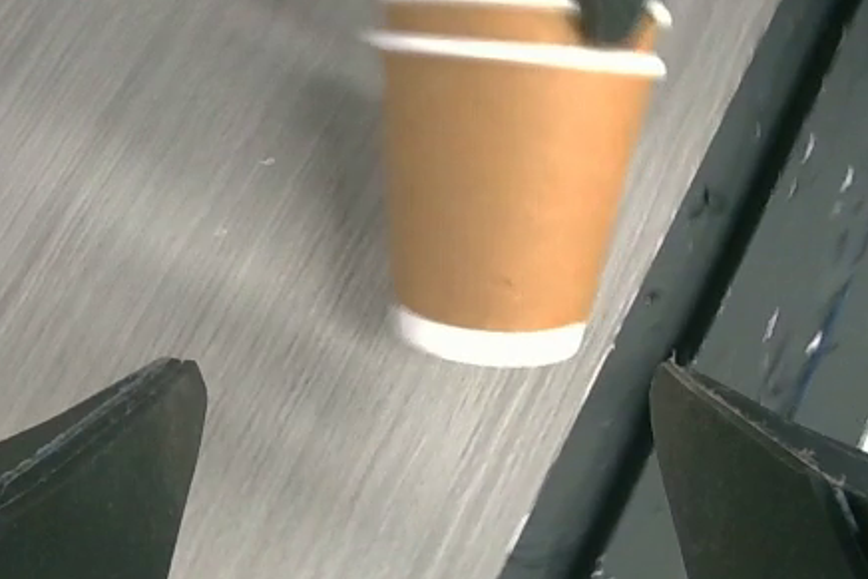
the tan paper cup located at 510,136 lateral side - right
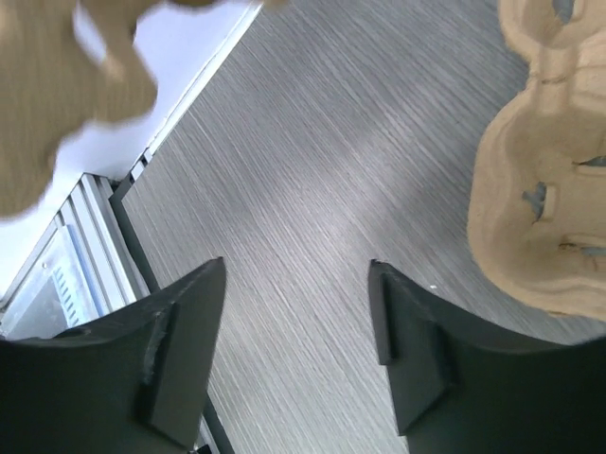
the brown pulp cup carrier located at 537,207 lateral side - right
